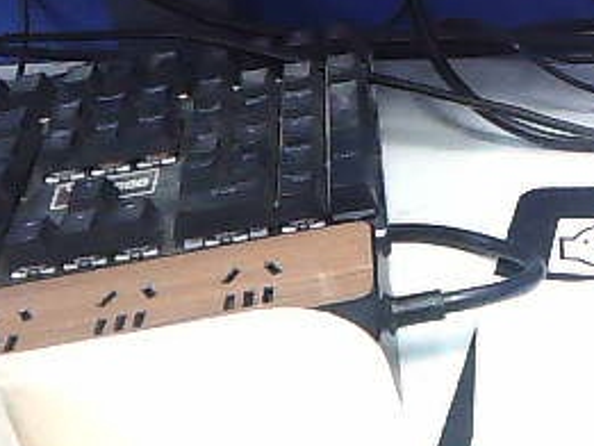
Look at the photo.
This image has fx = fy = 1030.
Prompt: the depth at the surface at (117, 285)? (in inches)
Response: The surface at (117, 285) is at a depth of 14 inches.

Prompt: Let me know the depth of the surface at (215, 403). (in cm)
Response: The camera sees the surface at (215, 403) at a depth of 31 centimeters.

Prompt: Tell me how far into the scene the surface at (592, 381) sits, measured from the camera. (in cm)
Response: The surface at (592, 381) lies at roughly 33 centimeters from the camera.

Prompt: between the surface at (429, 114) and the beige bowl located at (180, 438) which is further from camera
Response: In this photo, of the surface at (429, 114) and the beige bowl located at (180, 438), the more distant one is the surface at (429, 114).

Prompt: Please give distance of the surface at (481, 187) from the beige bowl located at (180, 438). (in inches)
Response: The distance separating the surface at (481, 187) and the beige bowl located at (180, 438) is roughly 7 inches.

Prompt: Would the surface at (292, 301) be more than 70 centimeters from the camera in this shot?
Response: No.

